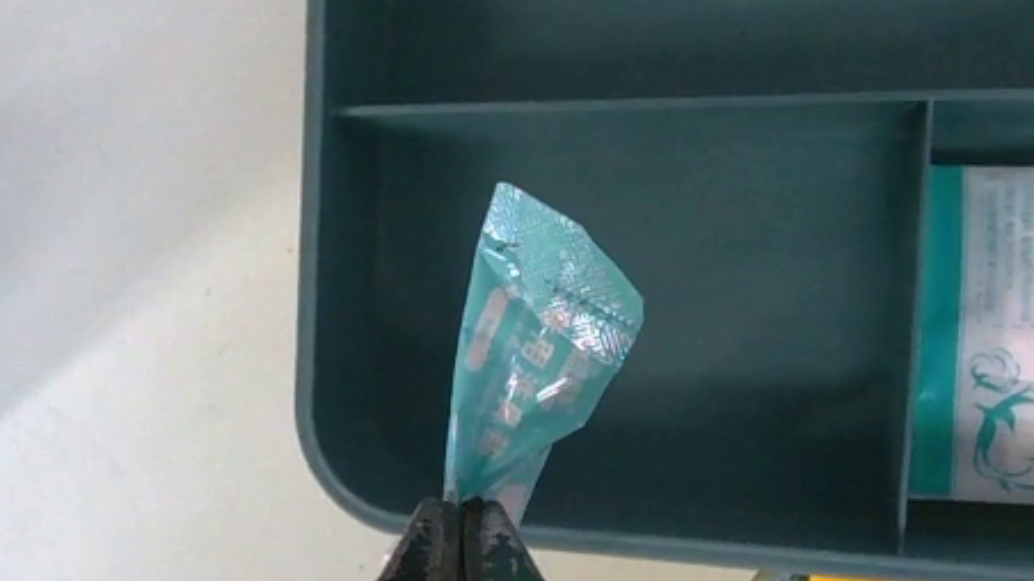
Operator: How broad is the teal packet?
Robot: 2.1 cm
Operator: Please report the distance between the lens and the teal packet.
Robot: 12.9 cm
